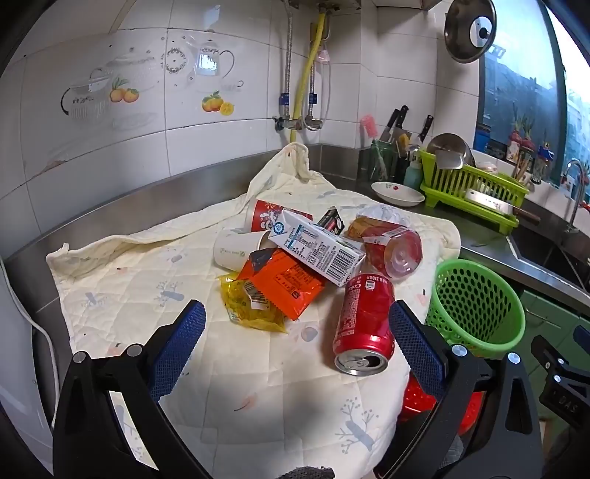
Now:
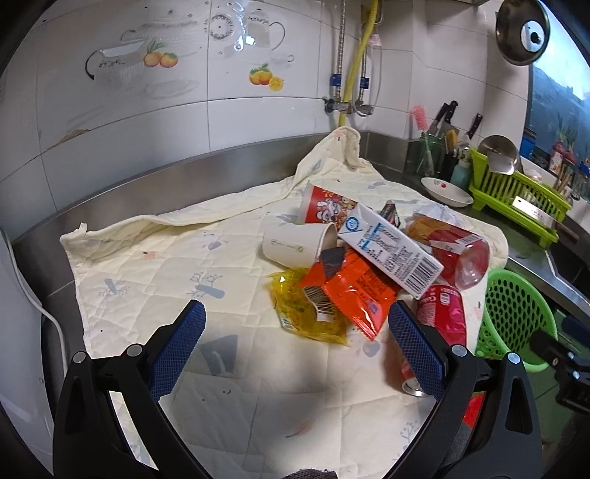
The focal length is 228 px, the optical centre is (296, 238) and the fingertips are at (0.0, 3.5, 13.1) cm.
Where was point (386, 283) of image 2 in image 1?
[312, 275]
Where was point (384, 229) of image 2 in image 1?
[304, 229]
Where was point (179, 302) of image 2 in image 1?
[148, 306]
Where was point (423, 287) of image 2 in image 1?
[343, 275]
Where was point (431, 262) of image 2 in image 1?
[348, 252]
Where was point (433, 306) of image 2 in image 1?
[358, 292]
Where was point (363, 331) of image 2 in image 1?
[287, 315]
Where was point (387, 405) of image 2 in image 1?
[325, 384]
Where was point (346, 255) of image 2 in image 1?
[273, 254]
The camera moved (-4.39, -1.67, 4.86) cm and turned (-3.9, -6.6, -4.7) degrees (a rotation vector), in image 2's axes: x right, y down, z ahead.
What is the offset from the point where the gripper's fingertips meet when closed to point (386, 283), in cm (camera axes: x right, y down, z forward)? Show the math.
In image 1: (312, 275)
Lens distortion: too large to triangulate
Depth by eye ~ 21.4 cm
Right of the camera ~ 9.0 cm
Down from the camera ~ 4.6 cm
From the fingertips = (right, down, depth) - fingertips = (9.0, 4.6, 21.4) - (0.0, 3.5, 13.1) = (9.0, 1.1, 8.3) cm
Between the fingers? no
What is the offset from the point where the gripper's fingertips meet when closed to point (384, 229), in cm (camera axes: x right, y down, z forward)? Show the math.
In image 1: (304, 229)
Lens distortion: too large to triangulate
Depth by eye ~ 20.8 cm
Right of the camera ~ 8.4 cm
Down from the camera ~ -0.9 cm
From the fingertips = (right, down, depth) - fingertips = (8.4, -0.9, 20.8) - (0.0, 3.5, 13.1) = (8.4, -4.4, 7.7) cm
Between the fingers? no
